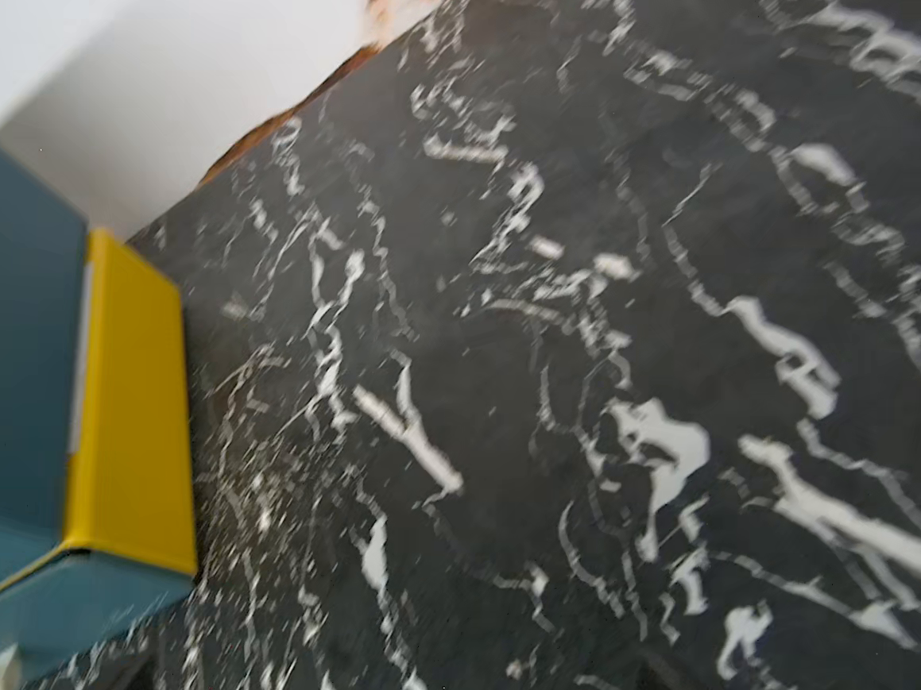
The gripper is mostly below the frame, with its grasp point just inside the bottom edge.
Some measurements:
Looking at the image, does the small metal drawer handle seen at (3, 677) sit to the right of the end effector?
No.

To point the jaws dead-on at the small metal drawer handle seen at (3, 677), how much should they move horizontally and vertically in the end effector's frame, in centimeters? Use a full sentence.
Aligning the claw with the small metal drawer handle seen at (3, 677) in the end effector's frame takes 18.8 centimeters to the left and 14.5 centimeters down.

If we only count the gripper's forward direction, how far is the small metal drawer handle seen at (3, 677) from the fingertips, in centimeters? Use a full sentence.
The gripper's remaining advance to be level with the small metal drawer handle seen at (3, 677) is 10.3 centimeters.

